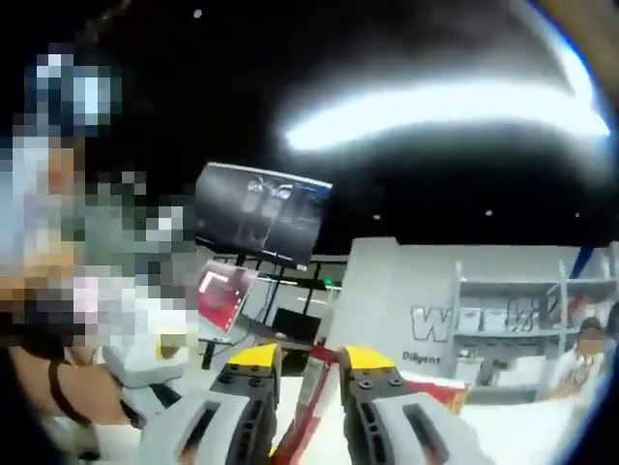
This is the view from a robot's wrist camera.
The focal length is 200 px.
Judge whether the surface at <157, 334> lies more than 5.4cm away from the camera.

yes

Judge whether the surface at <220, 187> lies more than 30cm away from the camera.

yes

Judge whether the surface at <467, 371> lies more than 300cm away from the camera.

no

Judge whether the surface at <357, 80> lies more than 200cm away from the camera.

no

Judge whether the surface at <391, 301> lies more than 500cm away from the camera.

no

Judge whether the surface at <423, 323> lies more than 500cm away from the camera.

no

